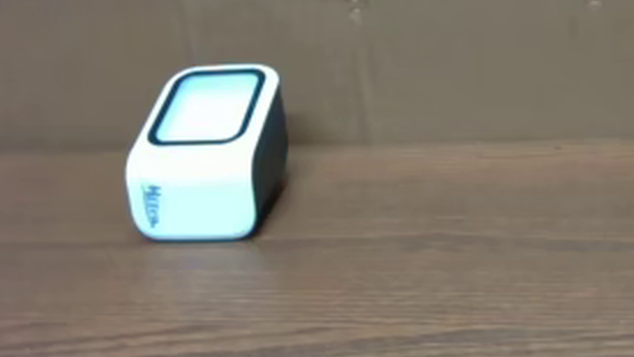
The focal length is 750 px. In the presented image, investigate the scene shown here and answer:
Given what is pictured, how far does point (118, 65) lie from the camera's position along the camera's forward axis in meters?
0.700

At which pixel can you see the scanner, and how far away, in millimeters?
(206,150), 528 millimeters

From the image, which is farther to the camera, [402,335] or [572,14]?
[572,14]

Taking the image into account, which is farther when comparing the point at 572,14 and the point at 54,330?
the point at 572,14

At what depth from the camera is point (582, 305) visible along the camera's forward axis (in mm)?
402

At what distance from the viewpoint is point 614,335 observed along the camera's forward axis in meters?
0.375

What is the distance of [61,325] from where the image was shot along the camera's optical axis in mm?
479

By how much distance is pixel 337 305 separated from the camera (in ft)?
1.463

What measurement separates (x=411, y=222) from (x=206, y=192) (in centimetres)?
13.9

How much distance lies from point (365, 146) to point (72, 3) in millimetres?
278

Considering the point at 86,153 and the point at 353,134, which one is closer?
the point at 353,134

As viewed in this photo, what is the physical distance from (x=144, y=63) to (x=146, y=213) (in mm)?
195

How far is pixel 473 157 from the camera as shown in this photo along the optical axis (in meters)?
0.597

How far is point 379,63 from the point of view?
2.046 ft

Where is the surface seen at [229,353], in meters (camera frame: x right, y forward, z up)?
(-0.045, 0.424, -0.095)

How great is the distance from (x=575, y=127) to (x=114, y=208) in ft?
1.216

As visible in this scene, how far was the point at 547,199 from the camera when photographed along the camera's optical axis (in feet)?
1.698

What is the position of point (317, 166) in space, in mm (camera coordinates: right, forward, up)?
(3, 630, 10)
